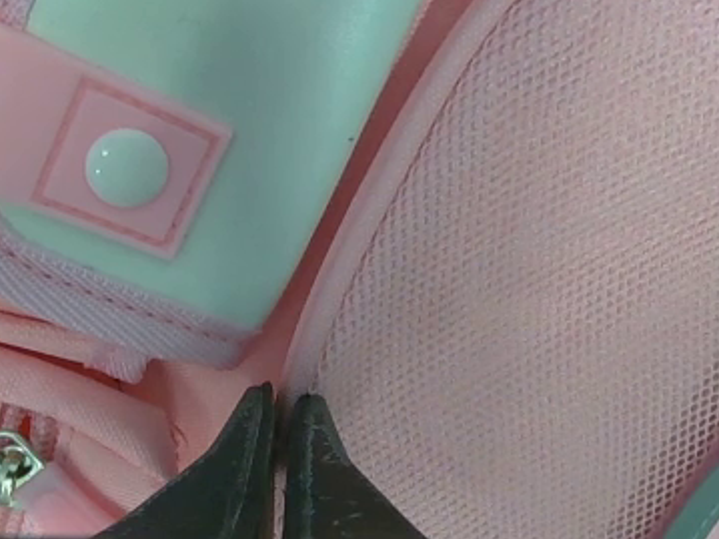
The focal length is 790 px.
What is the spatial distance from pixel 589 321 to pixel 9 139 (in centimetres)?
10.6

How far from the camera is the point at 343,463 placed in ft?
0.34

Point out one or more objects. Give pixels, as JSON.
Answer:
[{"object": "pink mesh pocket", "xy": [627, 275]}]

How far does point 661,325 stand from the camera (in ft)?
0.50

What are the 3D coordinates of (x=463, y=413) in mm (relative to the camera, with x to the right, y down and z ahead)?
(20, 28, 154)

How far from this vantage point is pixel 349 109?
128 mm

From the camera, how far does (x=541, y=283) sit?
14.7 cm

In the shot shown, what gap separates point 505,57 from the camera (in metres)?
0.13

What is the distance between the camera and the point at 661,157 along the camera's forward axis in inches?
5.60

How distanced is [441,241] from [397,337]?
0.064 ft

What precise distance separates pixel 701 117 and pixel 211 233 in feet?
0.29

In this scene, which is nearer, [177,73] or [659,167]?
[177,73]

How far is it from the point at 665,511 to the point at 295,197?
106 millimetres

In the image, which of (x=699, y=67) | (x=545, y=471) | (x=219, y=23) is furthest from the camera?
(x=545, y=471)

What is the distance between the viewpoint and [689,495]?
16.6cm

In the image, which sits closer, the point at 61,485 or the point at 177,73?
the point at 177,73

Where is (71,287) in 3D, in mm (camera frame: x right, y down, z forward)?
(-48, 3, 127)

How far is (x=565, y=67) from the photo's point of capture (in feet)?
0.44
